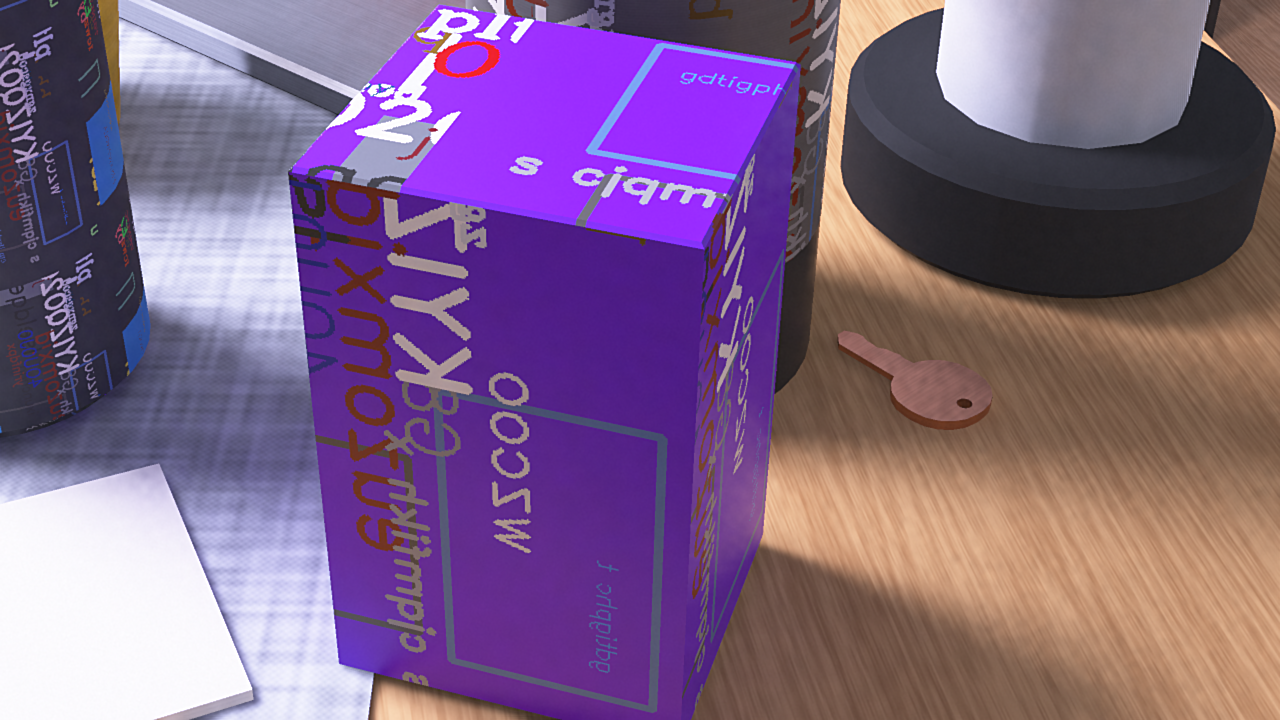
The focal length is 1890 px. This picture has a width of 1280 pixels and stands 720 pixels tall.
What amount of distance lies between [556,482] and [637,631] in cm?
3.7

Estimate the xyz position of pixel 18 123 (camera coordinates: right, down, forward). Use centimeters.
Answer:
(-13.4, -5.1, 40.9)

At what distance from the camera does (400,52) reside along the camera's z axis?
36.1 cm

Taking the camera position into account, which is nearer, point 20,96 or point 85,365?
point 20,96

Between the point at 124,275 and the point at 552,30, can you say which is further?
the point at 124,275

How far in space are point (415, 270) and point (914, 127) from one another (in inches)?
8.98

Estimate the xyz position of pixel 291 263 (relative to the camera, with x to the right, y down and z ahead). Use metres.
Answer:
(-0.096, -0.027, 0.520)

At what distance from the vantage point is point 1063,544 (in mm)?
437

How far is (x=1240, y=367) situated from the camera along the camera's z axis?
19.46 inches

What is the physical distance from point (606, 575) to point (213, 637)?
95 millimetres

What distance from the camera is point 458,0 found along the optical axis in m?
0.63

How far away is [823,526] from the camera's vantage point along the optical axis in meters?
0.44

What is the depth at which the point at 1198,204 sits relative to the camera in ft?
1.65

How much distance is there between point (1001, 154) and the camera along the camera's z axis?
51.1 cm

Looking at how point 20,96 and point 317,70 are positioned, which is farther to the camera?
point 317,70

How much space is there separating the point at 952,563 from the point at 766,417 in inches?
2.42

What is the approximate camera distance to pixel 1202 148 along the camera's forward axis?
51.6 centimetres

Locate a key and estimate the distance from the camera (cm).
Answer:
(925, 385), 48.0 cm
